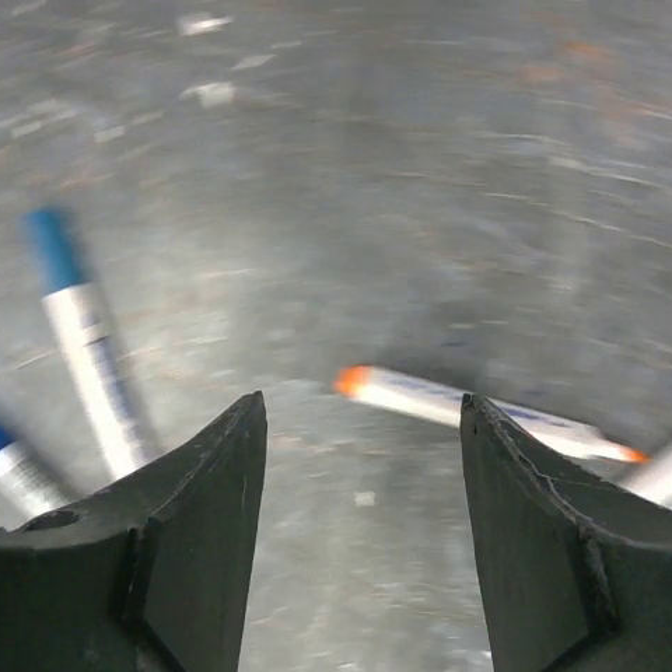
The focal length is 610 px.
Q1. From the tips of the fingers, how far forward along the approach axis is the orange-tipped pen seen at (423, 396)? Tell me briefly.
A1. Approximately 1.7 inches.

Q2. For alignment with the orange-tipped pen seen at (423, 396), what lateral step should the arm take? Tell me briefly.
A2. Just about 0.8 inches to the right.

